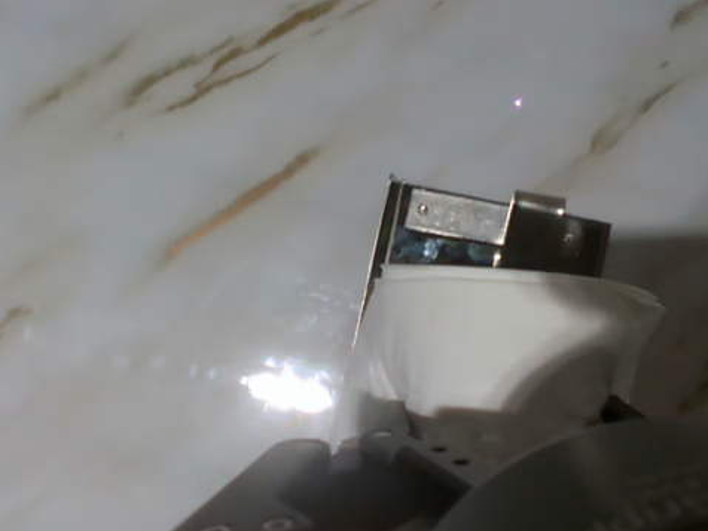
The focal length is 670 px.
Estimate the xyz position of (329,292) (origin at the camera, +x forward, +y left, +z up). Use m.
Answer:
(0.313, 0.011, -0.012)

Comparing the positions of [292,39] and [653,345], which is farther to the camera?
[292,39]

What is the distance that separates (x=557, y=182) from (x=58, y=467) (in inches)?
10.37

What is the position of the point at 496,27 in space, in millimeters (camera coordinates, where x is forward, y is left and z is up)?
(318, -67, 113)

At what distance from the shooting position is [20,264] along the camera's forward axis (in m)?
0.33

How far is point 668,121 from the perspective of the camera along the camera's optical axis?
307 mm

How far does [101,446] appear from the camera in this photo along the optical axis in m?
0.31

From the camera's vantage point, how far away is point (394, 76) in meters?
0.32

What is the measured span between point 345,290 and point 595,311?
0.15 metres

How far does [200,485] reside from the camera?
1.014 ft

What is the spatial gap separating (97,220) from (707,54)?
29.7cm

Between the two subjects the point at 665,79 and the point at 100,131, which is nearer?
the point at 665,79

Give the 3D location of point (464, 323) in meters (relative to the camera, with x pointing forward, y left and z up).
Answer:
(0.189, -0.031, -0.016)

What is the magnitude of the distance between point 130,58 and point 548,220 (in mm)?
214

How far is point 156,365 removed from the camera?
31.6cm

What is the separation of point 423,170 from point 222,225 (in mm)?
98

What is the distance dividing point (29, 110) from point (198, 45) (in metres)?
0.09

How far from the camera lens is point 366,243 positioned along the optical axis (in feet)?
1.03

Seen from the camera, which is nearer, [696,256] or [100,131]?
[696,256]

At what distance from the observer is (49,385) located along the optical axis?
319 mm

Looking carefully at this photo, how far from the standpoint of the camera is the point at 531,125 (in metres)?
0.31
